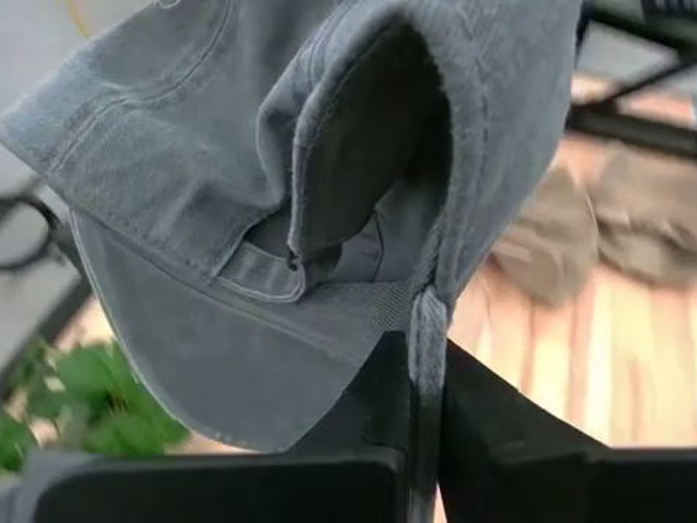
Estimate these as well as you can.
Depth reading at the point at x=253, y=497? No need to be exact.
~36 millimetres
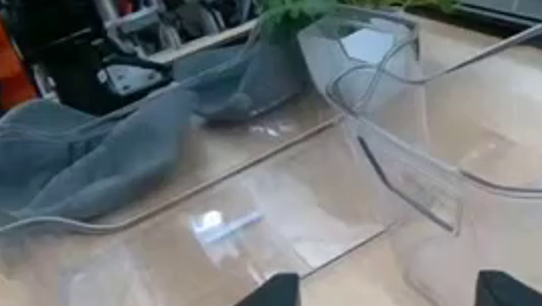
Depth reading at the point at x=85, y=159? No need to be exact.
~527 millimetres
